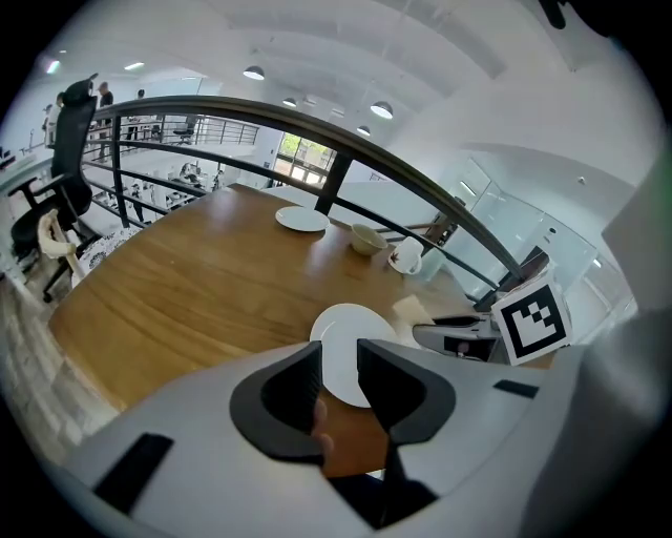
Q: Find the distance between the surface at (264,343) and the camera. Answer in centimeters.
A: ~16.8 centimeters.
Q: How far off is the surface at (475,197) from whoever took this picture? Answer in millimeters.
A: ~2901 millimeters.
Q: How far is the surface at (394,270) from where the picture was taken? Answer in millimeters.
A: ~450 millimeters.
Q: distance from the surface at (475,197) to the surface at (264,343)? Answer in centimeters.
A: ~465.5 centimeters.
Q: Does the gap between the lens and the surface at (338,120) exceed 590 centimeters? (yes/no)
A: No.
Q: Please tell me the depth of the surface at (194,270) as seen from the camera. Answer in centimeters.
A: ~18.6 centimeters.
